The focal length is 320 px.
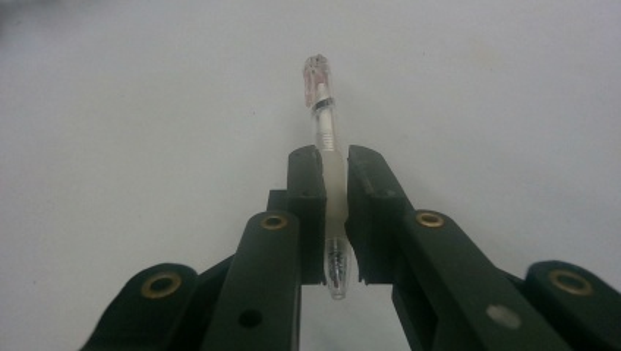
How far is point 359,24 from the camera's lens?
0.867ft

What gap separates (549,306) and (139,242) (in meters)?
0.182

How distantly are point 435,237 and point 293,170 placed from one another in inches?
1.74

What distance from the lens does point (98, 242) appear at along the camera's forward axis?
0.178m

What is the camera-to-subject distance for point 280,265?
0.201ft

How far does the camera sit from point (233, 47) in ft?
0.886

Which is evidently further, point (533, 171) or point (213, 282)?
point (533, 171)

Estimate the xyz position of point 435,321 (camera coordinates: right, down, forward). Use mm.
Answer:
(24, 28, 61)

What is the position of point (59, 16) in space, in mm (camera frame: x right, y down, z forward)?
(-274, -174, 346)

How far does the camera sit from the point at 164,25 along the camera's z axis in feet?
1.008

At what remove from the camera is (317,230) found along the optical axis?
0.081m

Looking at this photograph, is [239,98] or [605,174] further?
[239,98]

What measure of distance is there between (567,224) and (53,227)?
280 millimetres

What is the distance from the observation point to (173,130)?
22.1 centimetres

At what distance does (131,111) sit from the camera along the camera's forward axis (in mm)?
239

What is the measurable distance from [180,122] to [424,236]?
20.1 cm

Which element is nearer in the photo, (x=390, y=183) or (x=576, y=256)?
(x=390, y=183)

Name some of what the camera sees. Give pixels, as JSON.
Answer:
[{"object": "clear plastic pen", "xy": [327, 146]}]
